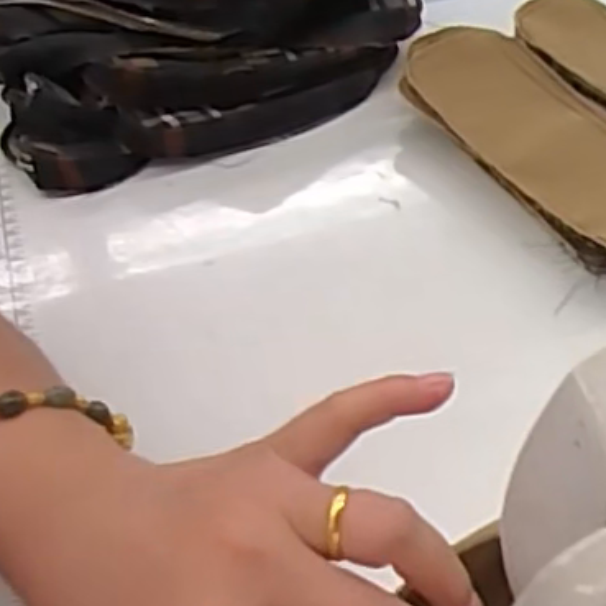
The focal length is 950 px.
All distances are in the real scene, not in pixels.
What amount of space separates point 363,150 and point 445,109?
0.06m

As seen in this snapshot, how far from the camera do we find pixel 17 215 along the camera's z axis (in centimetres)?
54.0

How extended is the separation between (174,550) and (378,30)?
15.39 inches

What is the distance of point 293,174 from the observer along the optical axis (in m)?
0.56

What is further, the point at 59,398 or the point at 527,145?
the point at 527,145

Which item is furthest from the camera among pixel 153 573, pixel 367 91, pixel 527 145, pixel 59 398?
pixel 367 91

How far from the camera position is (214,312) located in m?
0.51

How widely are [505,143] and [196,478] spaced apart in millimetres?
299

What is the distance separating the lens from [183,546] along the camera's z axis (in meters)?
0.28

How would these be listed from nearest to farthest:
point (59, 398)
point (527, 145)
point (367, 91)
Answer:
point (59, 398) < point (527, 145) < point (367, 91)

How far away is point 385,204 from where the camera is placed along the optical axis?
53.7 centimetres

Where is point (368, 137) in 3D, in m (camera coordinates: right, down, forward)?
(0.040, -0.102, 0.578)

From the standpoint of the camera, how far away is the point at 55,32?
21.47 inches

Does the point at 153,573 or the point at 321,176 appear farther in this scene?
the point at 321,176

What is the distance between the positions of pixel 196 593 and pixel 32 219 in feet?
1.05

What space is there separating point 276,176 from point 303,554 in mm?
316

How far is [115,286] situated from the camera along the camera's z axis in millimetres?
511

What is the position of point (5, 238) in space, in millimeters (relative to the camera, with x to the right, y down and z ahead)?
(-160, -36, 529)

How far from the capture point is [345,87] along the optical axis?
0.59 meters

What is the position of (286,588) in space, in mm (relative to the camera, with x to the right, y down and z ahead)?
(-4, 77, 266)

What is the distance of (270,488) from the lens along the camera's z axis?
0.946 feet

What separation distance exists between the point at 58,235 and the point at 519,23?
305 millimetres

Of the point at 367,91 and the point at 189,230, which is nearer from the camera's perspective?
the point at 189,230
